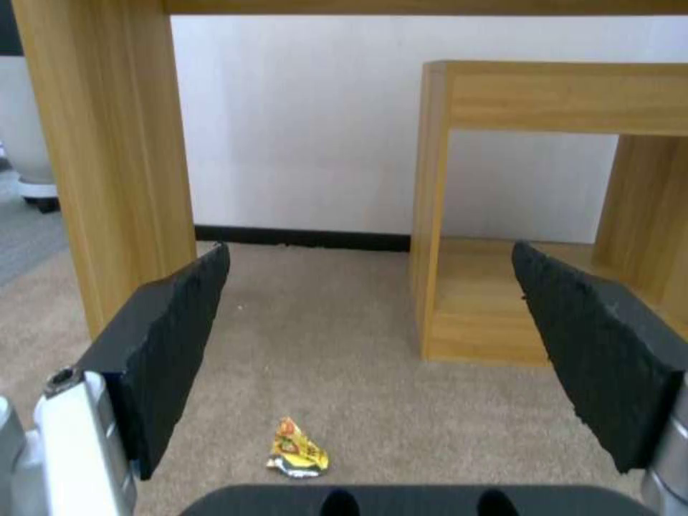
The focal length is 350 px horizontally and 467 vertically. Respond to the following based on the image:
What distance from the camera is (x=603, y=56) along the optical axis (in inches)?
40.19

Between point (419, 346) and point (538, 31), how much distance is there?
2.598ft

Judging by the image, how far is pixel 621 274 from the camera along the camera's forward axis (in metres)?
0.891

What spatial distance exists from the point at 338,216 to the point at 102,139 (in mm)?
739

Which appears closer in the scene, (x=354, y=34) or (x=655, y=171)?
(x=655, y=171)

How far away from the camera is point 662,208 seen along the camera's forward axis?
2.548 ft

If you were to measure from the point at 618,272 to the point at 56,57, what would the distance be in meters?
1.255

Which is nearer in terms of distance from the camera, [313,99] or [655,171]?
[655,171]

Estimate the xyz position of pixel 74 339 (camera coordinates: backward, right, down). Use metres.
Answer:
(-0.858, -0.661, 0.152)

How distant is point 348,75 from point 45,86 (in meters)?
0.782

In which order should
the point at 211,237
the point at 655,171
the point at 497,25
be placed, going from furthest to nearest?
the point at 211,237, the point at 497,25, the point at 655,171

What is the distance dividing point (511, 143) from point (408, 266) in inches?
17.48

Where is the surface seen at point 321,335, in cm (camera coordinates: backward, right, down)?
(-86.3, -5.2, 14.5)

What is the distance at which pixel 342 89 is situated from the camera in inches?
44.41

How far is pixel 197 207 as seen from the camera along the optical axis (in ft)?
4.244

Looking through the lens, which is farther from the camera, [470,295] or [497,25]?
[497,25]

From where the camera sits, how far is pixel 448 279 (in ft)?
2.881

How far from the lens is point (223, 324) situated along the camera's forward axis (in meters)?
0.908

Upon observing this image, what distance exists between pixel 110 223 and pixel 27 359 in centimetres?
36.9

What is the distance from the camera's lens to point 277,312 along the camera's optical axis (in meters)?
0.952

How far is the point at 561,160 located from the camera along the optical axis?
1106 mm

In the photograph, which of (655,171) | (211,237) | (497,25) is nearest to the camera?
(655,171)

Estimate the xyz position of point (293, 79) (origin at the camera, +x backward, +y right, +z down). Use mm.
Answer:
(-1132, -158, -433)
